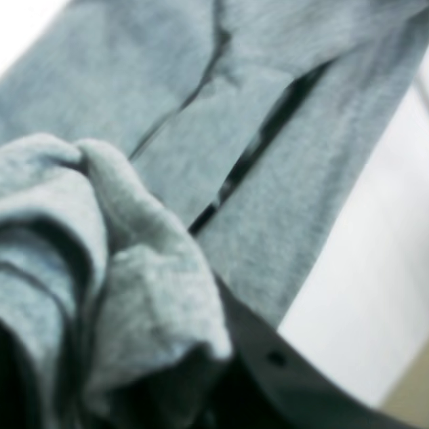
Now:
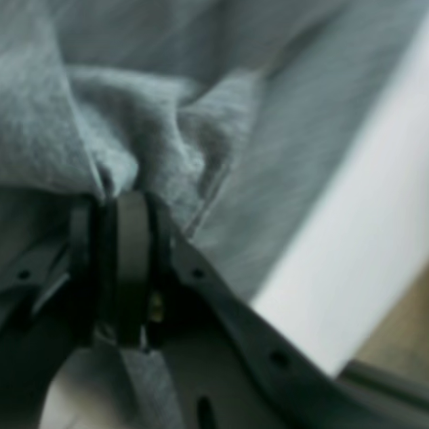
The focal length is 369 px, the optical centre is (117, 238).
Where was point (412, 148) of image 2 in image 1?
[411, 238]
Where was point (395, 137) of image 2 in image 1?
[391, 230]
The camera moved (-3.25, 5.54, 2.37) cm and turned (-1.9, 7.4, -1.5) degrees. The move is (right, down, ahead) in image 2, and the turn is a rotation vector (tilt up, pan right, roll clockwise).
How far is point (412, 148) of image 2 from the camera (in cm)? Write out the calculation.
Match in image 1: (411, 238)
Lens distortion: small
Corrected for the turn = (411, 238) rotated by (1.9, -7.4, 1.5) degrees = (340, 233)
Disparity in y = 233 - 148 = 85 px
Pixels from centre = 233 - 238 = -5 px
Depth = (focal length * move down - pixels from centre * move ahead) / disparity = (369 * 5.54 - (-5) * 2.37) / 85 = (2044.26 - (-11.85)) / 85 = 2056.11 / 85 = 24.2 cm
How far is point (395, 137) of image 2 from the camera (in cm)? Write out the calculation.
Match in image 1: (391, 230)
Lens distortion: small
Corrected for the turn = (391, 230) rotated by (1.9, -7.4, 1.5) degrees = (324, 225)
Disparity in y = 225 - 137 = 88 px
Pixels from centre = 225 - 238 = -13 px
Depth = (focal length * move down - pixels from centre * move ahead) / disparity = (369 * 5.54 - (-13) * 2.37) / 88 = (2044.26 - (-30.81)) / 88 = 2075.07 / 88 = 23.6 cm
